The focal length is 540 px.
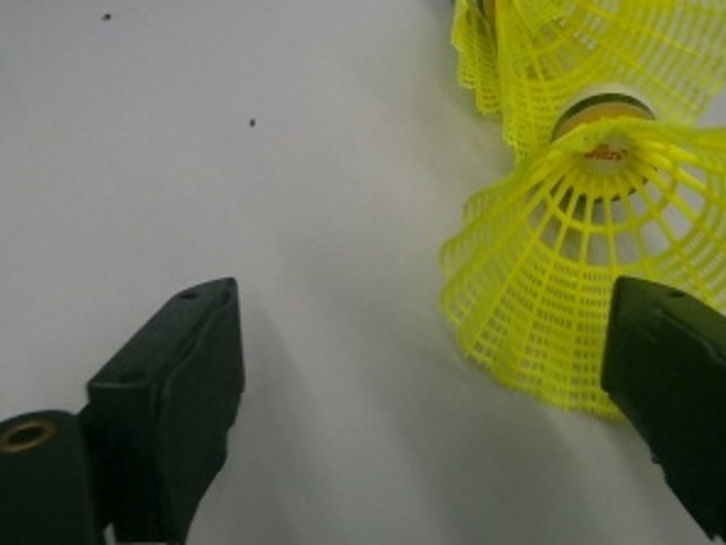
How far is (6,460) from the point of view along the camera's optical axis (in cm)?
5.5

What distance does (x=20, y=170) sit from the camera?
5.03 inches

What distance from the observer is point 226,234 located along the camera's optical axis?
0.125m

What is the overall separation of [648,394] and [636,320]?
0.038 feet

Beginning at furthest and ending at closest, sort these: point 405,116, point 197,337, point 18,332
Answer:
point 405,116 > point 18,332 > point 197,337

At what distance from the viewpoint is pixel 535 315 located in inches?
4.78

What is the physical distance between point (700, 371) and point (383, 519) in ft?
0.193

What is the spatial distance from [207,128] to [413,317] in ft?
0.246

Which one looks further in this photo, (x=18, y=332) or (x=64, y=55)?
(x=64, y=55)

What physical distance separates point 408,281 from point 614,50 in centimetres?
9.5

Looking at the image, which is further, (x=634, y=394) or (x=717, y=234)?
(x=717, y=234)

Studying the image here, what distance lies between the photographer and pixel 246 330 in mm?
113

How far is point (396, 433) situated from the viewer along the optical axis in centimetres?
10.5

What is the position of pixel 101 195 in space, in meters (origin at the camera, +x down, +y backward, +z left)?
(-0.018, -0.127, 0.061)

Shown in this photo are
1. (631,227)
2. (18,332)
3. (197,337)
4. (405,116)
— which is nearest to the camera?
(197,337)

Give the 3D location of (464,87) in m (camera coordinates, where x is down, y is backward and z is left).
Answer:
(-0.057, -0.164, -0.032)

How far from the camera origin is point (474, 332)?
0.384 feet

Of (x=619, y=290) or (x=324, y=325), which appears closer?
(x=619, y=290)

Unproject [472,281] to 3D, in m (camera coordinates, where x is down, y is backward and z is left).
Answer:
(0.002, -0.123, -0.025)

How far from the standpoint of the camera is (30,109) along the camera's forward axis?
0.138m

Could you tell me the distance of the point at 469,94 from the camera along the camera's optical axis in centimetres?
16.4

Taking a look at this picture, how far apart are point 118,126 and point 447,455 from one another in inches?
4.48
